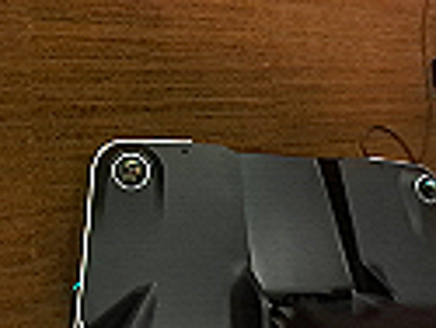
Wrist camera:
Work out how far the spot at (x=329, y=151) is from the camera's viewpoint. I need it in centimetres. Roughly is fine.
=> 65 centimetres
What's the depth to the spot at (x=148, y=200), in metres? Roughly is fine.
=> 0.45 metres
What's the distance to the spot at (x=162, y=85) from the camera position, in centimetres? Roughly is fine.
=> 81 centimetres
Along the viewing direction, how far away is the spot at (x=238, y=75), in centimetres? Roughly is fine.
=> 87 centimetres
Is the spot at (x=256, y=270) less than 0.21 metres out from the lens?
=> no
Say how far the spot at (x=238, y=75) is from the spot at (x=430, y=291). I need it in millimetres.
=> 636 millimetres
